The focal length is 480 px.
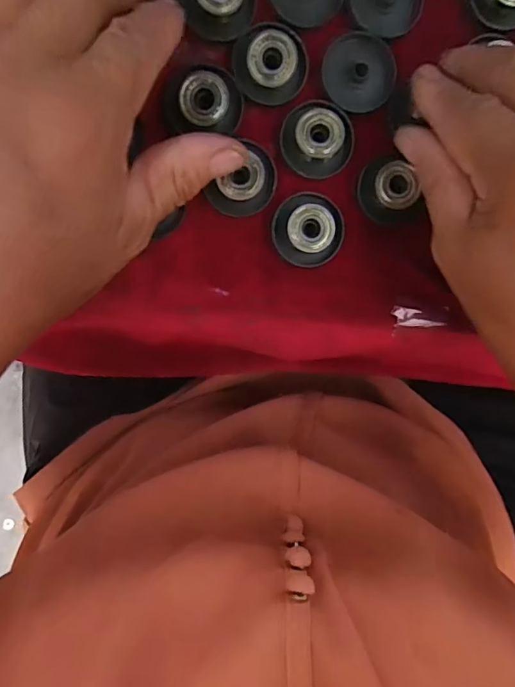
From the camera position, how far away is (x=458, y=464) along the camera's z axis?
0.37m

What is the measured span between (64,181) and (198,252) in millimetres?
82

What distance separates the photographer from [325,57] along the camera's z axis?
0.689 feet

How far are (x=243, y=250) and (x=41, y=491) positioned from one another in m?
0.23

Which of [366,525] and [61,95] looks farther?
[366,525]

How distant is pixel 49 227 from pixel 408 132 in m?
0.15

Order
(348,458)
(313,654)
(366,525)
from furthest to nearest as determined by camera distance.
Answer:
(348,458) > (366,525) > (313,654)

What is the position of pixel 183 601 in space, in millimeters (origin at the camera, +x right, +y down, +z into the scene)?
(-27, 96, 178)

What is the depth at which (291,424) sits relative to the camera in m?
0.32

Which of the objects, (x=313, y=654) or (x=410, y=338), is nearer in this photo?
(x=313, y=654)

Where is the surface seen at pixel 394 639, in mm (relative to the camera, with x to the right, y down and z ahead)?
(52, 111, 181)

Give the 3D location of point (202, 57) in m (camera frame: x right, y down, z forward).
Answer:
(-0.024, -0.125, 0.210)

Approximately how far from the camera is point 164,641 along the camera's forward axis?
0.17 meters

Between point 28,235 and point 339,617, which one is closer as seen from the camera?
point 28,235

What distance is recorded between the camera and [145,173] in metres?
0.17

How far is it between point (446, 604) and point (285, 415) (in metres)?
0.14

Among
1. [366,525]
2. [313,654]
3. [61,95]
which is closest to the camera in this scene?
[61,95]

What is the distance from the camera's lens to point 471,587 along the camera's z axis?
0.22 m

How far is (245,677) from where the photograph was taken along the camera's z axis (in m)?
0.17

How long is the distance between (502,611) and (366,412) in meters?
0.16

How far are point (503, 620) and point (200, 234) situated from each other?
0.703 feet

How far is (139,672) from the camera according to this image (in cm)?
15.8

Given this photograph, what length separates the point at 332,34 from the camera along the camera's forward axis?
20.9 centimetres
